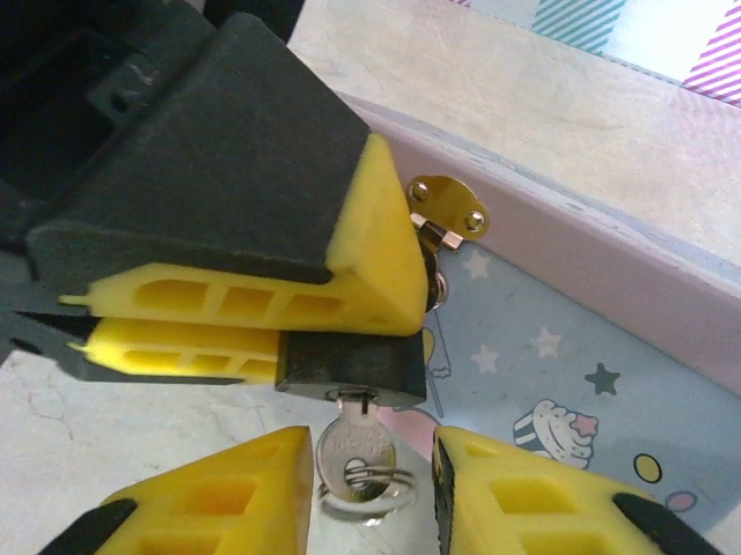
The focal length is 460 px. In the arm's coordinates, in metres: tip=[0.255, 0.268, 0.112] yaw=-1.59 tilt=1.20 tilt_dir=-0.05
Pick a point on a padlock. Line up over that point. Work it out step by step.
Padlock: pixel (352, 365)
Going straight down, the gripper lands at: (372, 450)
Error right in the image ≈ -0.005 m
Error up in the image ≈ 0.012 m
Image right, in the arm's axes = (cos(yaw), sin(yaw)) = (cos(-1.59), sin(-1.59)) = (-0.019, -1.000)
Image up, in the arm's axes = (-sin(yaw), cos(yaw)) = (1.000, -0.019)
Move = error right × image right + error up × image up = -0.005 × (-0.019, -1.000) + 0.012 × (1.000, -0.019) = (0.012, 0.005) m
New position = tip + move = (0.255, 0.268) + (0.012, 0.005) = (0.267, 0.273) m
Length of the move = √(0.012² + 0.005²) = 0.013 m
Lined up to begin with (within 0.02 m)? 0.013 < 0.02, so yes
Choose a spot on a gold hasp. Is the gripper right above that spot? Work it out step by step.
Gold hasp: pixel (447, 214)
Going straight down, the gripper lands at: (372, 450)
Error right in the image ≈ 0.017 m
Error up in the image ≈ 0.051 m
Image right, in the arm's axes = (cos(yaw), sin(yaw)) = (cos(-1.59), sin(-1.59)) = (-0.019, -1.000)
Image up, in the arm's axes = (-sin(yaw), cos(yaw)) = (1.000, -0.019)
Move = error right × image right + error up × image up = 0.017 × (-0.019, -1.000) + 0.051 × (1.000, -0.019) = (0.051, -0.018) m
New position = tip + move = (0.255, 0.268) + (0.051, -0.018) = (0.306, 0.250) m
Length of the move = √(0.051² + (-0.018)²) = 0.054 m
Lined up (within 0.02 m)? 0.054 ≥ 0.02, so no
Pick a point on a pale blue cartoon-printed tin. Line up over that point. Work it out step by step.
Pale blue cartoon-printed tin: pixel (556, 347)
Going straight down, the gripper lands at: (372, 450)
Error right in the image ≈ 0.041 m
Error up in the image ≈ 0.021 m
Image right, in the arm's axes = (cos(yaw), sin(yaw)) = (cos(-1.59), sin(-1.59)) = (-0.019, -1.000)
Image up, in the arm's axes = (-sin(yaw), cos(yaw)) = (1.000, -0.019)
Move = error right × image right + error up × image up = 0.041 × (-0.019, -1.000) + 0.021 × (1.000, -0.019) = (0.020, -0.041) m
New position = tip + move = (0.255, 0.268) + (0.020, -0.041) = (0.275, 0.227) m
Length of the move = √(0.020² + (-0.041)²) = 0.046 m
Lined up to begin with (within 0.02 m)? 0.046 ≥ 0.02, so no
